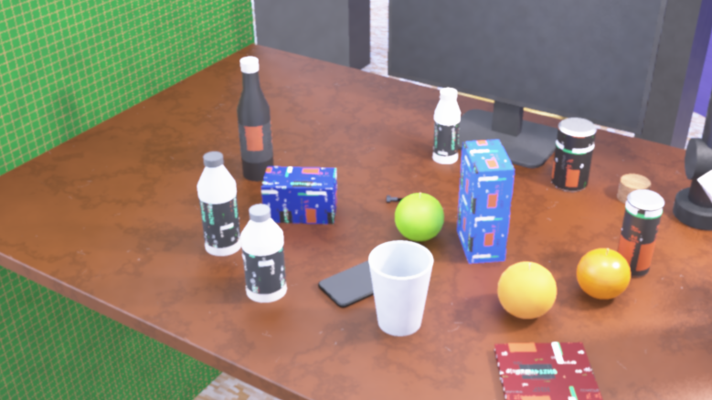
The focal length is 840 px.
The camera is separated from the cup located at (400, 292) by 1.16 meters.
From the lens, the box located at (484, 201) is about 1.29 meters away.
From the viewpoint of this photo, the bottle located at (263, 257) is 1.23 meters away.
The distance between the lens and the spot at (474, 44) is 1.64 meters.
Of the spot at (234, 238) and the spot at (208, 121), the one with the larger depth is the spot at (208, 121).
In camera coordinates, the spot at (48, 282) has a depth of 1.35 meters.
